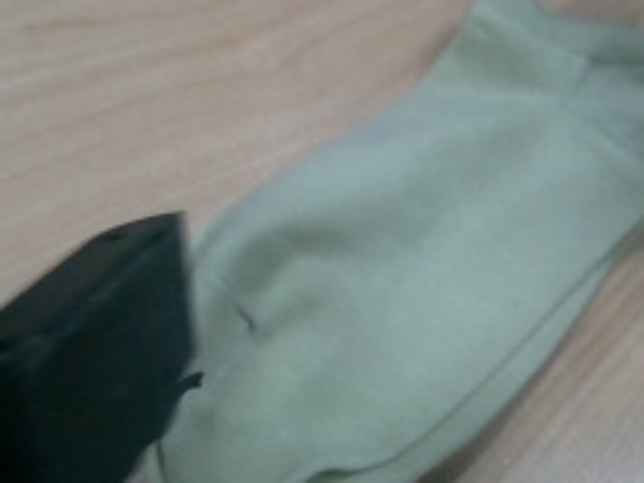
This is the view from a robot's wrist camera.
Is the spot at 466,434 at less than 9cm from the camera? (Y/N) N
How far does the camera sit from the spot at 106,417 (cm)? roughly 7.7cm
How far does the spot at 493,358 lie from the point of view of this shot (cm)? roughly 14.9cm
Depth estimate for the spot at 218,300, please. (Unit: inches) roughly 5.2in
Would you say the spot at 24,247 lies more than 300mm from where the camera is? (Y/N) N
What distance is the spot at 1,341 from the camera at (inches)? roughly 2.7in
